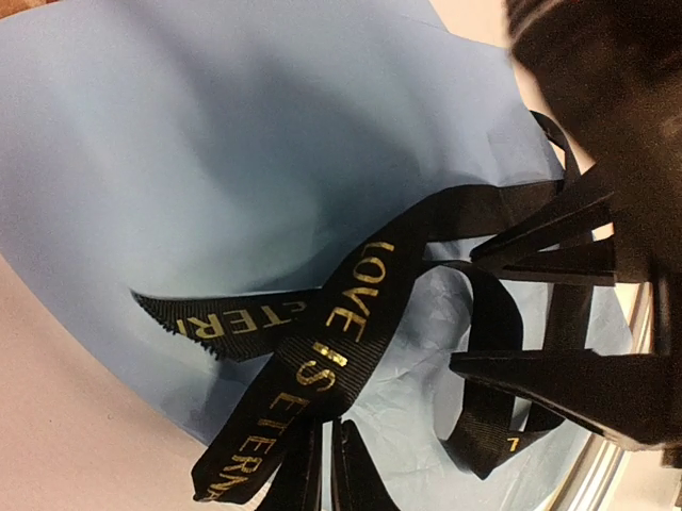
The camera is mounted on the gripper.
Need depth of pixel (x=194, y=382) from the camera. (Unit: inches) Around 4.6 in.
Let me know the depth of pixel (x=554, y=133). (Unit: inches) I'd estimate 7.3 in.
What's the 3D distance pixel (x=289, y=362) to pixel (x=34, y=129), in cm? They're about 14.4 cm apart.
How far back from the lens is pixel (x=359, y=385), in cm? About 8.9 cm from the camera.
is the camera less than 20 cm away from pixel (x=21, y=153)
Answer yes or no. yes
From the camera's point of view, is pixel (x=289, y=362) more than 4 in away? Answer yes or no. no
